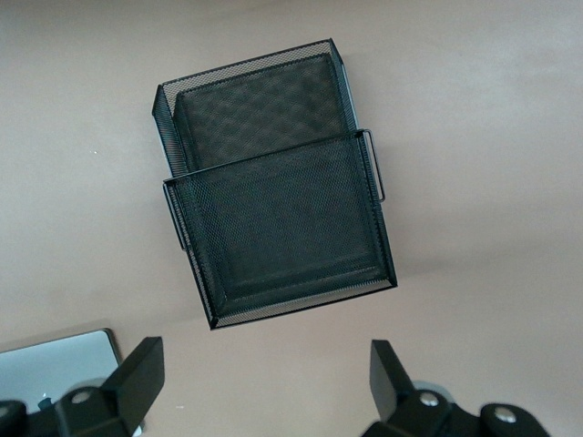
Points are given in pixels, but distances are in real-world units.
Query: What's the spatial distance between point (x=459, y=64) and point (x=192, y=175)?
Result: 0.437 m
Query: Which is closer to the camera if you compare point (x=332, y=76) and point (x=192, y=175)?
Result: Point (x=192, y=175)
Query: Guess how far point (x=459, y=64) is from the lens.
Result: 0.540 m
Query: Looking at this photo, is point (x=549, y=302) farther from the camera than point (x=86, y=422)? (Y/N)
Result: Y
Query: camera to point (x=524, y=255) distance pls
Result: 0.583 m
